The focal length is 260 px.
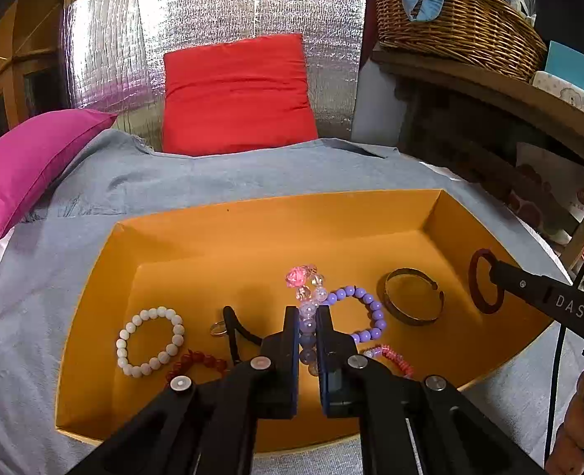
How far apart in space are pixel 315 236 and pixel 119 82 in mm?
811

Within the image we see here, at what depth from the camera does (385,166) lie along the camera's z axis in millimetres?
452

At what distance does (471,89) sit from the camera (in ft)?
1.231

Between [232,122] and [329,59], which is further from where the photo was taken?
[329,59]

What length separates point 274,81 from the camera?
58.1 centimetres

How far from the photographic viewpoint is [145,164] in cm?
41.5

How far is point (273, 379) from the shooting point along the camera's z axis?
7.3 centimetres

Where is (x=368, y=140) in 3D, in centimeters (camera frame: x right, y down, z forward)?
(29.6, -37.9, 90.9)

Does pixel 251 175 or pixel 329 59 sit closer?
pixel 251 175

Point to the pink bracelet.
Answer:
(303, 282)

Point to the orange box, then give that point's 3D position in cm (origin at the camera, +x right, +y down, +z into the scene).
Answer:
(96, 262), at (-16.5, 1.9, 16.6)

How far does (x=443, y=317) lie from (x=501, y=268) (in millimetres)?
74

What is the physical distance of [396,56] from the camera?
1.808 feet

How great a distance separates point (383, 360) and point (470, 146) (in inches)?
30.77

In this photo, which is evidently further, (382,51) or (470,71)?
(382,51)

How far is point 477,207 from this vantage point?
1.124ft

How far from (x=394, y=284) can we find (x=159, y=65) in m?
0.837

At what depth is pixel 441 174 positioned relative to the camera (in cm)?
43.4

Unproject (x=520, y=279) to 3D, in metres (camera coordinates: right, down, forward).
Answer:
(0.156, 0.027, 0.119)
